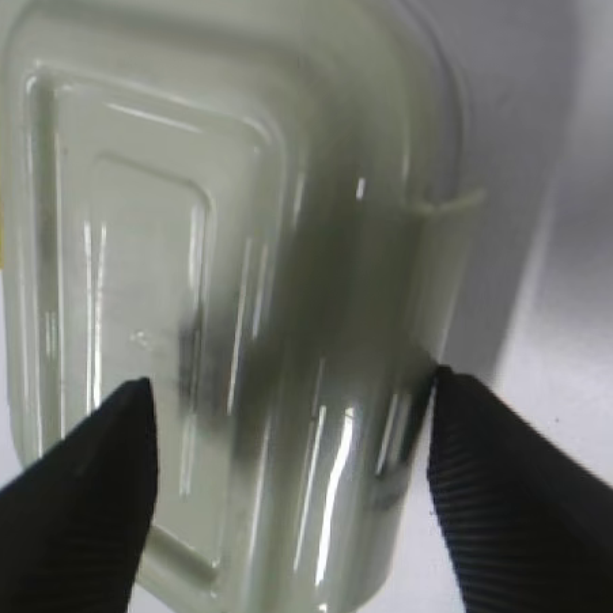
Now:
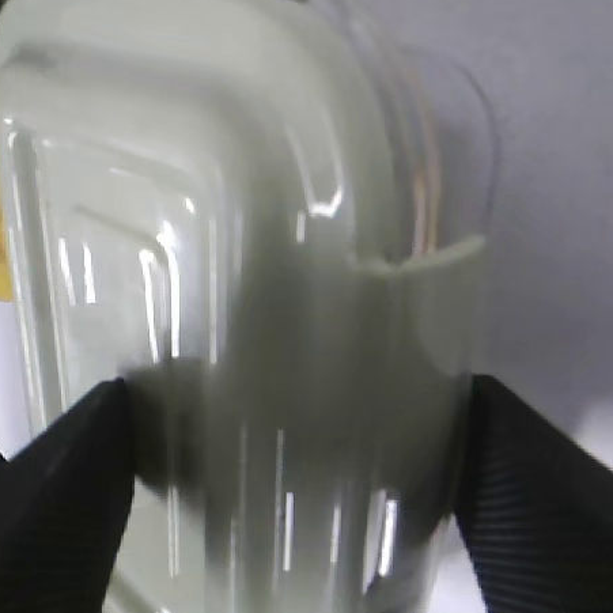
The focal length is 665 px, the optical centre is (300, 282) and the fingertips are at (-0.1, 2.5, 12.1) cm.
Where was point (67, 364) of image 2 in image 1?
[70, 306]
